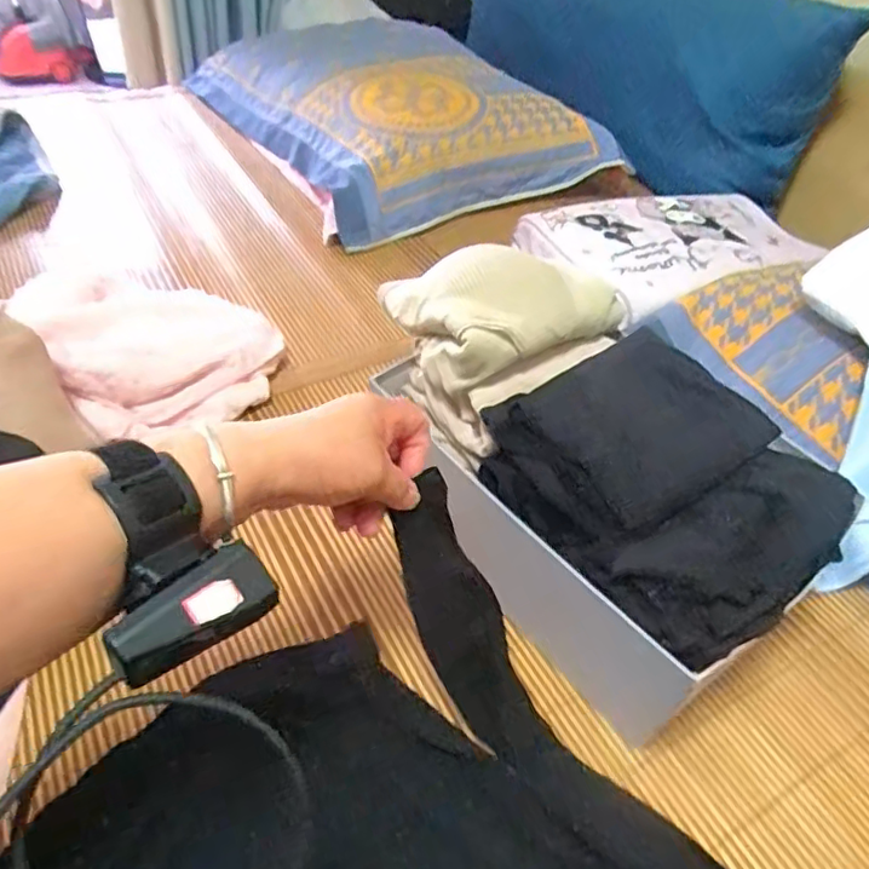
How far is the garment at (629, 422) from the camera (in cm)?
52.5
